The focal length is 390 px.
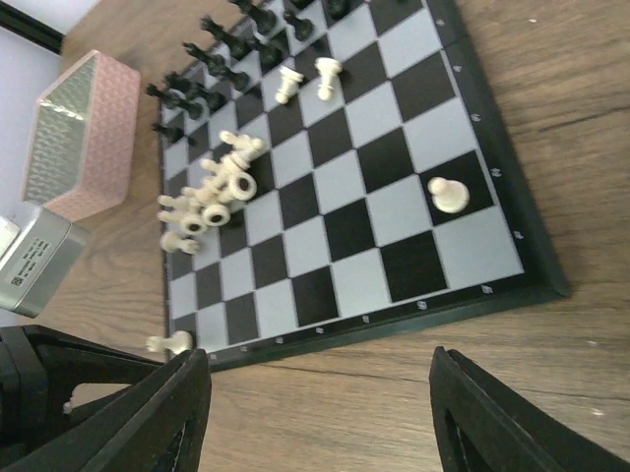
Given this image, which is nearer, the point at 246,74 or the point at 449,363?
the point at 449,363

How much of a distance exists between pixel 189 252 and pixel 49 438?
0.158 meters

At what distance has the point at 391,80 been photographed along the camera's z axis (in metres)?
0.226

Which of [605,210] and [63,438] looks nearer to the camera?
[63,438]

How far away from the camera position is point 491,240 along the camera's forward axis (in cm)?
17.8

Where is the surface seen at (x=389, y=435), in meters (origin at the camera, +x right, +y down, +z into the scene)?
(0.041, 0.108, 0.206)

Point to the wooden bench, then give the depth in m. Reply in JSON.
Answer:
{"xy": [551, 119], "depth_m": 0.186}

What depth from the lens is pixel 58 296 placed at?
49.1 cm

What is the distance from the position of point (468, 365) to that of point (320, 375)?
169mm

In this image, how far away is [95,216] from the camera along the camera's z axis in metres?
0.466

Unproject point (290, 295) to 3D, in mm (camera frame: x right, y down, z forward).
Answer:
(-14, 37, 241)

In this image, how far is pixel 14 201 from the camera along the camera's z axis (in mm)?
637

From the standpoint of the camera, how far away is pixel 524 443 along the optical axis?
0.058 meters

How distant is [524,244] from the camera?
16.9 centimetres

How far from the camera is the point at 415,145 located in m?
0.209

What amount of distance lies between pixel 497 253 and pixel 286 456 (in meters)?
0.180

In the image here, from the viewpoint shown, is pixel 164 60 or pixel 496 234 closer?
pixel 496 234

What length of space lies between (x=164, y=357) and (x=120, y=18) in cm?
48.3
